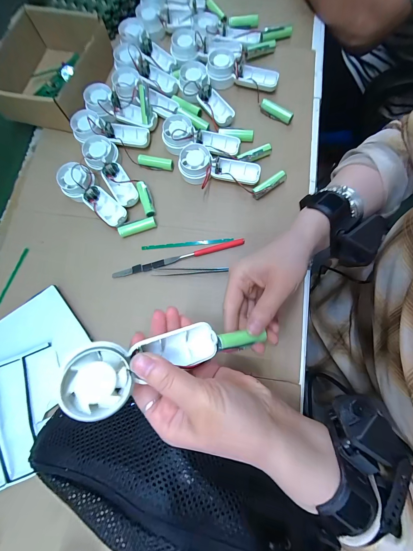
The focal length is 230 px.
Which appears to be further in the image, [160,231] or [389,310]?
[160,231]

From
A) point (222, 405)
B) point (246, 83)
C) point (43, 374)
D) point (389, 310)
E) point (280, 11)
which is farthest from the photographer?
point (280, 11)

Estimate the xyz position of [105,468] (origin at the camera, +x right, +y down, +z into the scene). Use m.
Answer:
(-0.082, 0.155, 0.188)

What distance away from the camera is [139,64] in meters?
0.36

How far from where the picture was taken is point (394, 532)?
15.9 cm

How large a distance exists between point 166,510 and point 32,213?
37.8 cm

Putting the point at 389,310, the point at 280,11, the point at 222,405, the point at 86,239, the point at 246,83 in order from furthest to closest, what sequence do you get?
the point at 280,11 > the point at 246,83 > the point at 86,239 > the point at 389,310 > the point at 222,405

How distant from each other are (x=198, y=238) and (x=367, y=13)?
0.42 m

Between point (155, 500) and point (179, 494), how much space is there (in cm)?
1.7

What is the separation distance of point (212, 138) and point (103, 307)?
0.922 feet

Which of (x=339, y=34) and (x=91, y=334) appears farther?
(x=339, y=34)

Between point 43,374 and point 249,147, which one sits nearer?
point 43,374

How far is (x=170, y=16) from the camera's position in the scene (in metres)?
0.39

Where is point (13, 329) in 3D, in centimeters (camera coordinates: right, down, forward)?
(-23.9, 6.6, 28.8)

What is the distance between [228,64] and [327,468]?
485 millimetres

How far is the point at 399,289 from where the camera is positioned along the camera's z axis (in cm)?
20.2

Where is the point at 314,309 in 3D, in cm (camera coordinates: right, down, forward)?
(18.0, 5.7, 38.9)

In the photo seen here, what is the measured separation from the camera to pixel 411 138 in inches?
9.90

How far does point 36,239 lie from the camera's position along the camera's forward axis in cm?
32.2

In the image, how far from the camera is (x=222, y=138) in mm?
335

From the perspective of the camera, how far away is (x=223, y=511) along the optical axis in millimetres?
179

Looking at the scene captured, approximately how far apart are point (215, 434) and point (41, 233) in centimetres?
33.3

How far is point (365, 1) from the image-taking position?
34.0cm
